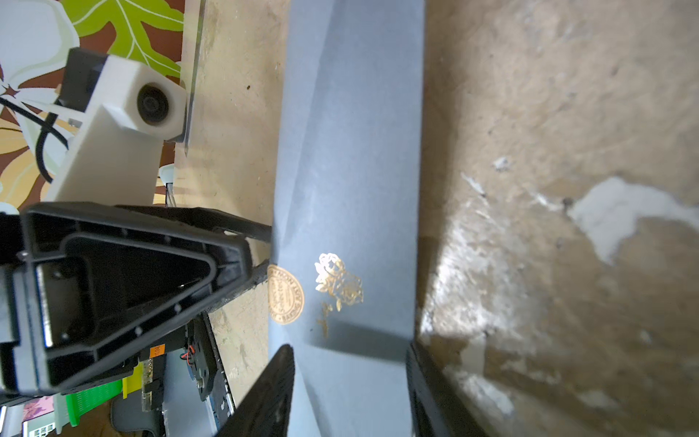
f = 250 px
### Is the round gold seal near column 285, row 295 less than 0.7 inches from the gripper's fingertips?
nope

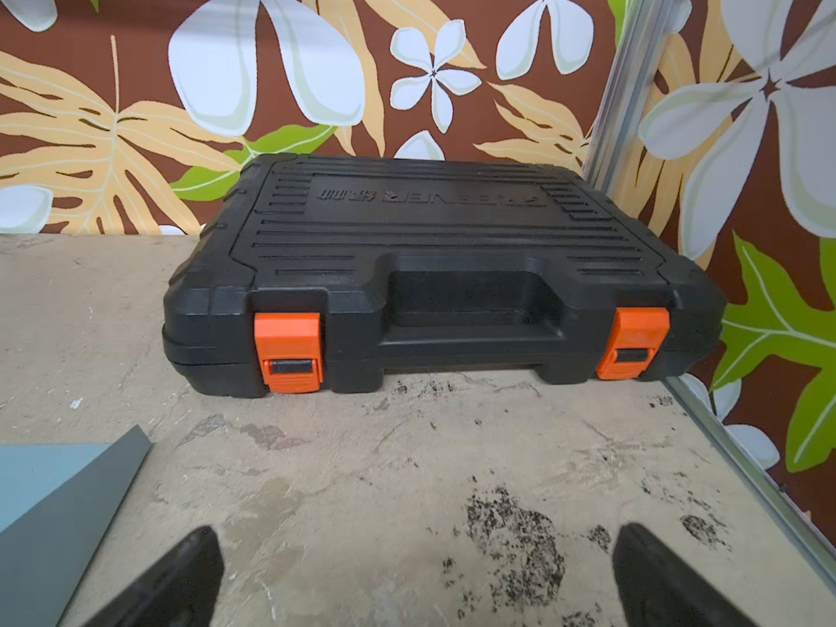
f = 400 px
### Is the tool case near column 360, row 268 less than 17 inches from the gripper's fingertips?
yep

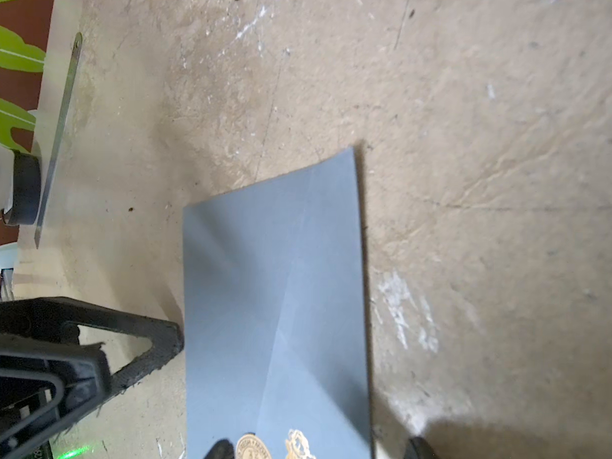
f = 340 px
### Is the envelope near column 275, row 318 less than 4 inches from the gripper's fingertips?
yep

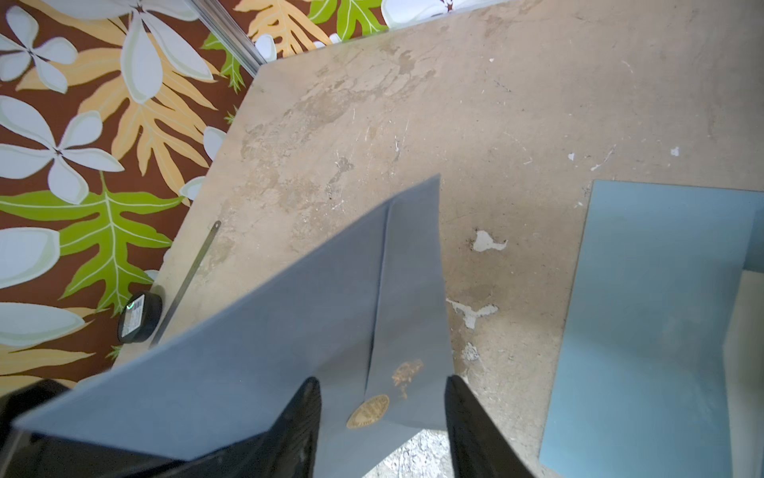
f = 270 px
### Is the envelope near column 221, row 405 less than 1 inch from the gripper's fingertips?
nope

